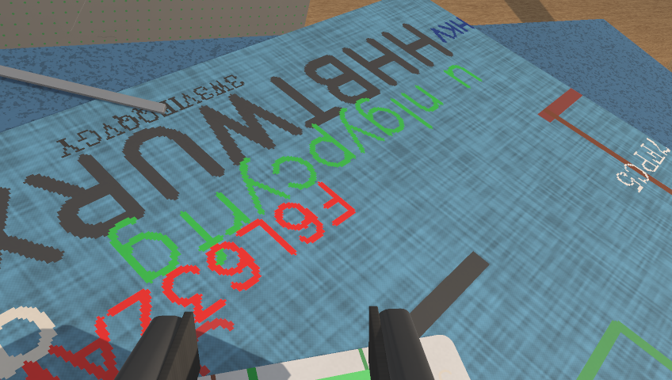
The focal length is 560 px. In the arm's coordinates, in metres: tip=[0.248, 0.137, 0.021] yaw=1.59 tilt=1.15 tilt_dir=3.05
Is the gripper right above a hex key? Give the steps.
Hex key: pixel (82, 89)
Going straight down, the gripper lands at: (273, 365)
Offset right in the picture ~ -0.064 m
Offset up in the picture ~ 0.085 m
Picture right, in the arm's axes = (cos(yaw), sin(yaw)) = (cos(1.59), sin(1.59)) = (-0.019, 1.000)
Picture up, in the arm's axes = (-sin(yaw), cos(yaw)) = (-1.000, -0.019)
Move = offset right * picture right + offset up * picture up = -0.064 * (-0.019, 1.000) + 0.085 * (-1.000, -0.019) = (-0.084, -0.066) m
New position = tip + move = (0.248, 0.137) + (-0.084, -0.066) = (0.164, 0.071) m
Length of the move = sqrt((-0.084)**2 + (-0.066)**2) = 0.107 m
Lined up (within 0.02 m)? 0.107 >= 0.02, so no
